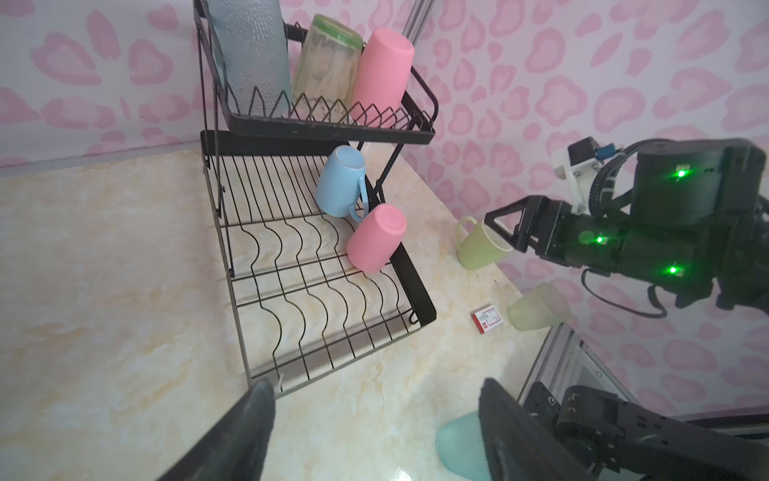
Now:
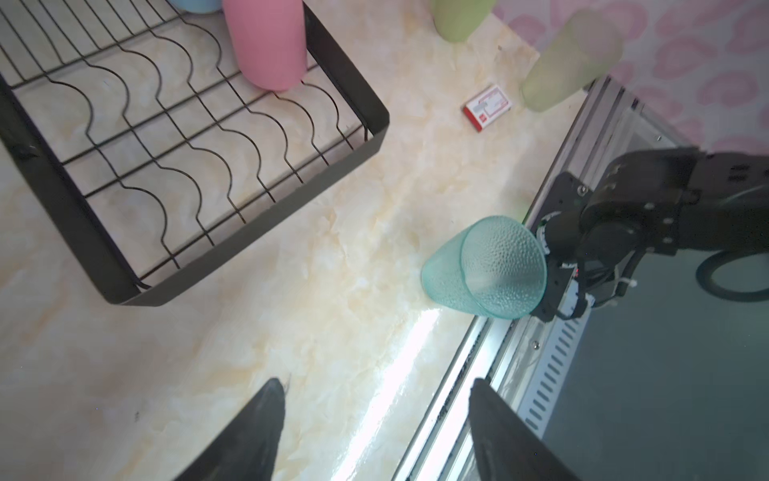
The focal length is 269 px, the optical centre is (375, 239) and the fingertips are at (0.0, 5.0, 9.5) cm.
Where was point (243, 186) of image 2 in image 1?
[333, 329]
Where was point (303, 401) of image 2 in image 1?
out of view
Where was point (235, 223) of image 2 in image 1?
[323, 355]
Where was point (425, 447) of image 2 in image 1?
out of view
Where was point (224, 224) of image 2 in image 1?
[315, 353]
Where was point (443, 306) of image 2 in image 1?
[451, 474]
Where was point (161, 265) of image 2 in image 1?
[267, 372]
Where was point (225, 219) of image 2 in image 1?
[317, 350]
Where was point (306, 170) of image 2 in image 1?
[373, 329]
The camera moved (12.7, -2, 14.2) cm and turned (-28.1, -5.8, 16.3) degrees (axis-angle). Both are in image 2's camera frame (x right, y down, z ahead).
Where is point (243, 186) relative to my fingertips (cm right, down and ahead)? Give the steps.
Match in image 1: (333, 329)
Lens distortion: small
Without the rotation = (333, 329) rotated by (28.1, 5.8, -16.3) degrees = (369, 199)
Parallax in x = 369 − 243 = 126 px
Pixels from centre = 369 − 375 = -6 px
Depth = (focal length × move right − pixels from centre × move ahead) / parallax = (269 × 12.7 − (-6) × 14.2) / 126 = (3416.3 − (-85.2)) / 126 = 3501.5 / 126 = 27.8 cm
Right of the camera ≈ -13.7 cm
Down from the camera ≈ -5.2 cm
From the fingertips = (right, down, depth) − fingertips = (-13.7, -5.2, 27.8) − (0.0, 5.0, 9.5) = (-13.7, -10.2, 18.3) cm
Is that point where the fingertips would close? no
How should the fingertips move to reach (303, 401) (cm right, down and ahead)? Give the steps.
Match in image 1: out of view, so can't triangulate
Depth ≈ 27.3 cm
Right of the camera ≈ -7.3 cm
Down from the camera ≈ 15.4 cm
From the fingertips = (right, down, depth) − fingertips = (-7.3, 15.4, 27.3) − (0.0, 5.0, 9.5) = (-7.3, 10.4, 17.8) cm
Is that point where the fingertips would close? no
